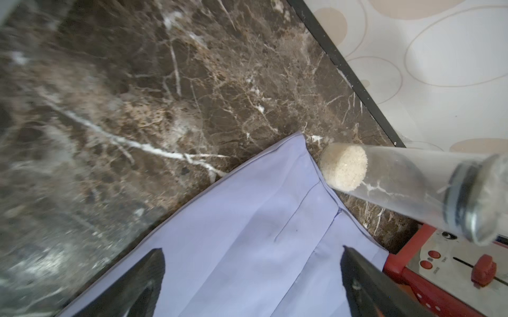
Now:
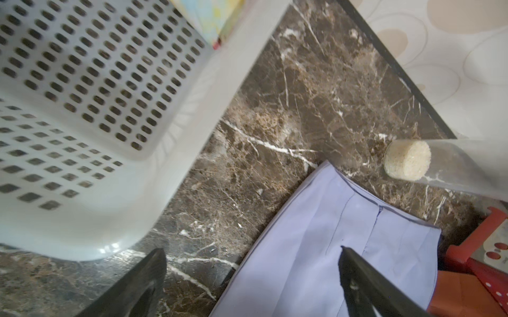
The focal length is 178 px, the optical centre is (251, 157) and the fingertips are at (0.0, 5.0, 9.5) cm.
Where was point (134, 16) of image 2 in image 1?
out of view
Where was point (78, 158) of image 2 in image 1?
out of view
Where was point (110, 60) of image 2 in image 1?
out of view
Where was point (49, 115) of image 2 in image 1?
out of view
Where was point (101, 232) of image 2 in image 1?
out of view
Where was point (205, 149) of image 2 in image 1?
[28, 153]
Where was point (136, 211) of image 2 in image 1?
out of view
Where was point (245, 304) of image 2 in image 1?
out of view
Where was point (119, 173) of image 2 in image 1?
out of view
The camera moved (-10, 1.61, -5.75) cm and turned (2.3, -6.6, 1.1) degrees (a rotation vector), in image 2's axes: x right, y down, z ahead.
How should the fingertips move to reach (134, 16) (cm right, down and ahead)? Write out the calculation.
In image 1: out of view, so can't triangulate
Depth by eye ≈ 17.4 cm
Right of the camera ≈ -11.5 cm
Down from the camera ≈ -13.0 cm
From the fingertips = (right, down, depth) - fingertips = (-11.5, -13.0, 17.4) - (0.0, 5.0, 9.5) = (-11.5, -18.0, 7.9) cm
Between the fingers? no
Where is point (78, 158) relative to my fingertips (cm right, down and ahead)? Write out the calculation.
In image 1: out of view, so can't triangulate
Depth by eye ≈ 14.3 cm
Right of the camera = (x - centre x) · depth / focal length = (78 - 251) · 14.3 / 178 = -13.9 cm
Down from the camera = (y - centre y) · depth / focal length = (158 - 157) · 14.3 / 178 = 0.1 cm
From the fingertips = (right, down, depth) - fingertips = (-13.9, 0.1, 14.3) - (0.0, 5.0, 9.5) = (-13.9, -4.9, 4.8) cm
Between the fingers? no
